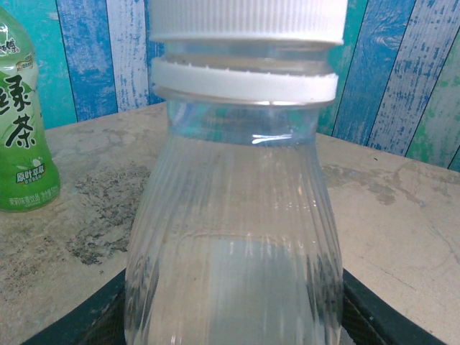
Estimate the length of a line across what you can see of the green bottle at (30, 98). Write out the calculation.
Actual size ≈ 16.8 cm
Edge pixels: (30, 38), (30, 209)
Size in pixels = 209 - 38 = 171 px
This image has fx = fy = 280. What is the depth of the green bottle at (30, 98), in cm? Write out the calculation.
Depth = focal length * actual size / size in pixels = 280 * 16.8 / 171 = 27.5 cm
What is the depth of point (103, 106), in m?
0.59
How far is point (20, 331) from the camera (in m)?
0.19
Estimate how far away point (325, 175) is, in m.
0.44
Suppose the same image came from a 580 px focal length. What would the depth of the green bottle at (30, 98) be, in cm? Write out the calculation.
Depth = focal length * actual size / size in pixels = 580 * 16.8 / 171 = 57.0 cm
